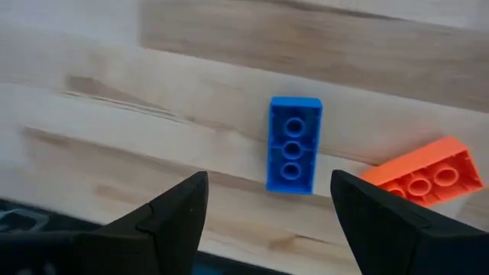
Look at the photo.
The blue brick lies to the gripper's right.
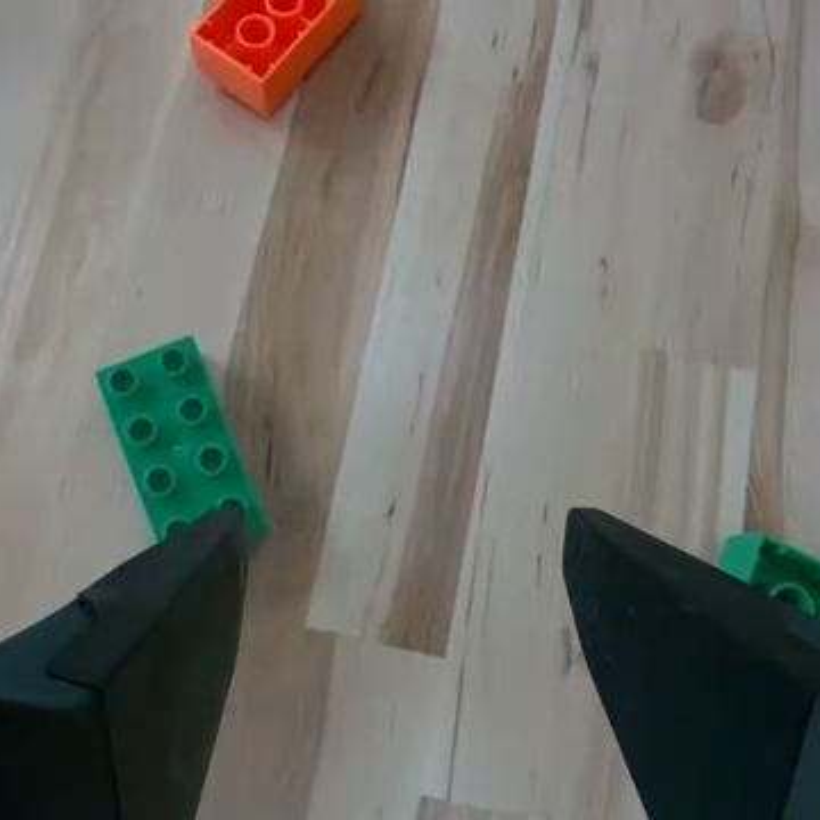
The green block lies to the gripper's left.
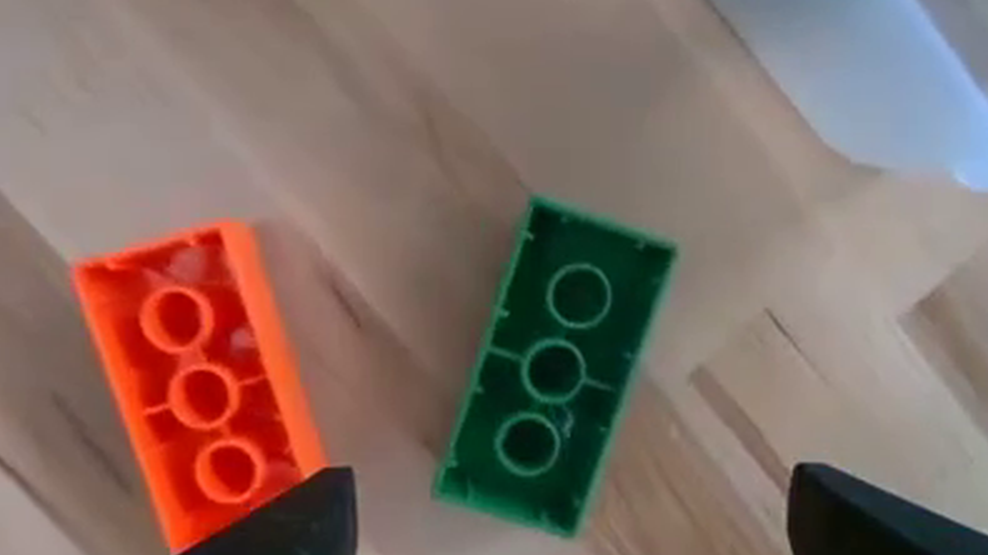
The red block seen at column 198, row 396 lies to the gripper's left.
